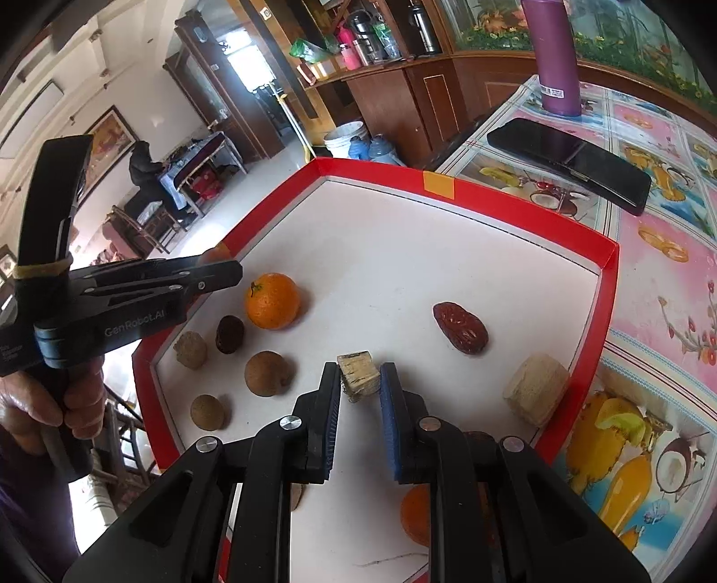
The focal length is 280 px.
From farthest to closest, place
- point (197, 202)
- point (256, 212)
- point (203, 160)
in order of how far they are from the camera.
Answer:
1. point (197, 202)
2. point (203, 160)
3. point (256, 212)

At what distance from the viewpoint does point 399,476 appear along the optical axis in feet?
0.198

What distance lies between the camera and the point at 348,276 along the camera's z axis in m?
0.178

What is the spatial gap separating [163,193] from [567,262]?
381.6 centimetres

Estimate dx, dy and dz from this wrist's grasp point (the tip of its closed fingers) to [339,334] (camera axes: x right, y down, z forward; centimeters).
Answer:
(-1.1, -1.7, 2.7)

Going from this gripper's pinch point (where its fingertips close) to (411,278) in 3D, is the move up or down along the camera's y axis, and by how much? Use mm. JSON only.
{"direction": "up", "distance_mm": 49}

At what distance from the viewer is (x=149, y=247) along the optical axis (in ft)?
9.923

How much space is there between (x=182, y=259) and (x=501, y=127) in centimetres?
32.4

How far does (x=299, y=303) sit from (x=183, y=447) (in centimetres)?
13.7

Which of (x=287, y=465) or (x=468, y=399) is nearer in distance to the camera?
(x=287, y=465)

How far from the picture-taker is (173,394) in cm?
17.8

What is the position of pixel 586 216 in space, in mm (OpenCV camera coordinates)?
(171, -62, 145)

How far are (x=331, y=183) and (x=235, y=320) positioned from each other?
0.529 ft

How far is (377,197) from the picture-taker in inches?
8.46

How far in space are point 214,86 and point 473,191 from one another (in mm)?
3866

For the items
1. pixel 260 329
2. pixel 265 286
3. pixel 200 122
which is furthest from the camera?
pixel 200 122

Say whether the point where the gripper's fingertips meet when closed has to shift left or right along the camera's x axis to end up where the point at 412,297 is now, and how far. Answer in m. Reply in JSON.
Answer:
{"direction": "right", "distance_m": 0.030}

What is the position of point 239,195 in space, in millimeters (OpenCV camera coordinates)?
(-1315, -1165, 2752)

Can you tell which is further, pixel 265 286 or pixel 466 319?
pixel 265 286

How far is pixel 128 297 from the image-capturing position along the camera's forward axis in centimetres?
9.7

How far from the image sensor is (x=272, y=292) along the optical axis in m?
0.153

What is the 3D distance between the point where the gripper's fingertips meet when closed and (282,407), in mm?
50

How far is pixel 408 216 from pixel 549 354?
13.2 centimetres

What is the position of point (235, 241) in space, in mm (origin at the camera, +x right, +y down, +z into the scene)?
(-108, -51, 225)

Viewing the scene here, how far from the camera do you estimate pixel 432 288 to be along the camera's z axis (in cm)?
15.2

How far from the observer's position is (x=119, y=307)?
0.277 feet

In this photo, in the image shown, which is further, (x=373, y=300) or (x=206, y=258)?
(x=206, y=258)
